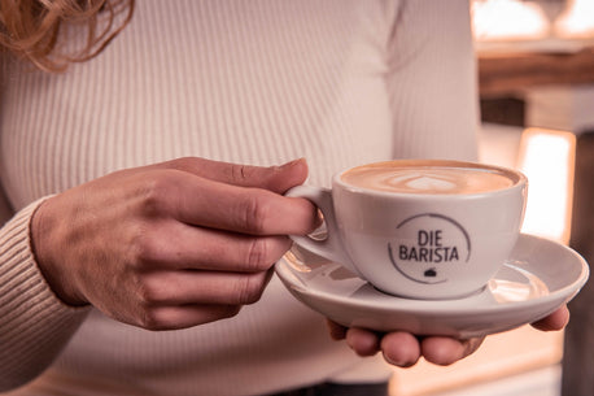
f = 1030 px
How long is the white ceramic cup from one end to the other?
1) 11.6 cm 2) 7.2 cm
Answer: 1) 11.6 cm
